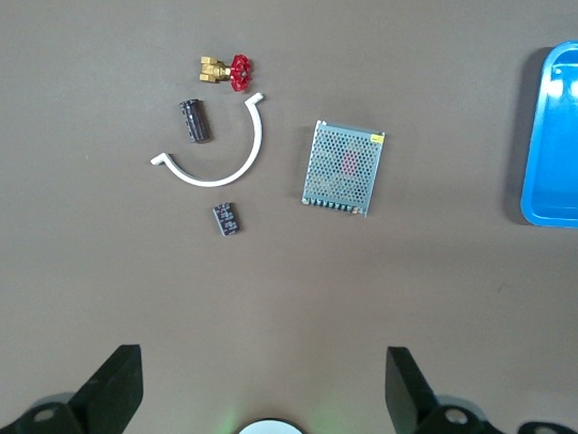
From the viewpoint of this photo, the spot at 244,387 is 73.7 centimeters away.
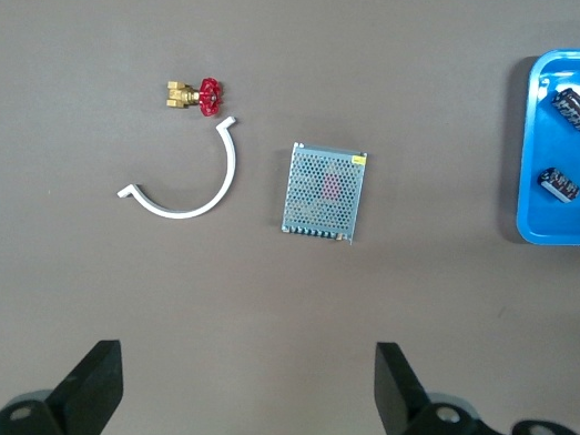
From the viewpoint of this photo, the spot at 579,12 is 58.7 centimeters away.
